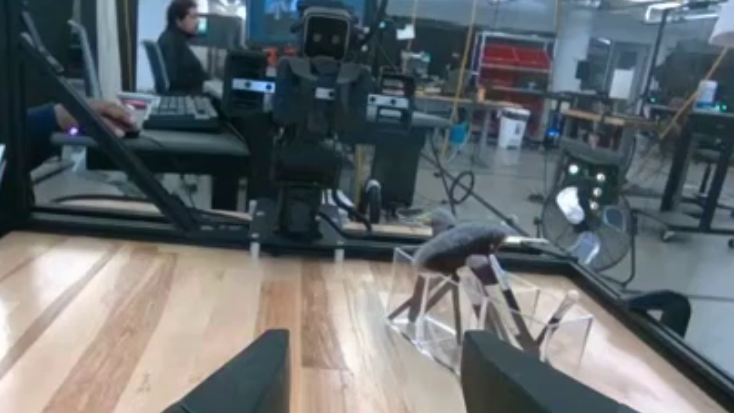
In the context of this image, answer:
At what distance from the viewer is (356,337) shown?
0.547 meters

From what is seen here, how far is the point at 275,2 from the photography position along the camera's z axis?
1.318 m

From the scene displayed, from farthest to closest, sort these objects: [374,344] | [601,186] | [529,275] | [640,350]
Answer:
[601,186]
[529,275]
[640,350]
[374,344]

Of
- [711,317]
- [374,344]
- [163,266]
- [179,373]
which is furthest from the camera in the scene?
[711,317]

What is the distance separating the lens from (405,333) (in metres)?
0.569

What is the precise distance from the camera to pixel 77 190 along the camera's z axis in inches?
33.91

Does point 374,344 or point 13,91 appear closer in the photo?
point 374,344

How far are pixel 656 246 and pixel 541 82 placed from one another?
1.534 meters

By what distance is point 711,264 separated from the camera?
397.7 cm

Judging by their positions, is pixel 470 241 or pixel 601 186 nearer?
pixel 470 241

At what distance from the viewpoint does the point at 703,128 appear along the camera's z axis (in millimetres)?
4402

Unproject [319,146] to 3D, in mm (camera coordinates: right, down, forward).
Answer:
(-60, -72, 724)

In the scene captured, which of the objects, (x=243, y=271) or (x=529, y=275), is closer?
(x=243, y=271)

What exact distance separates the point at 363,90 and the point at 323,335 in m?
0.234

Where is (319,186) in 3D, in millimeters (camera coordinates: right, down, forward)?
(-62, -24, 749)

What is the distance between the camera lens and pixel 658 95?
15.157 ft

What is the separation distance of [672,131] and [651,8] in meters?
1.115

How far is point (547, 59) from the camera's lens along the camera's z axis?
4836 mm

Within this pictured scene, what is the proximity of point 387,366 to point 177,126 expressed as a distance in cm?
84.7

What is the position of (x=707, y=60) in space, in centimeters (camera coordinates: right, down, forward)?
(239.9, -102.2, 444.4)

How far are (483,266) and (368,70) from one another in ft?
0.757

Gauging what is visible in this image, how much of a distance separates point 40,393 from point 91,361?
5.2 centimetres

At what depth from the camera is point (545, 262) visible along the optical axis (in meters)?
0.800
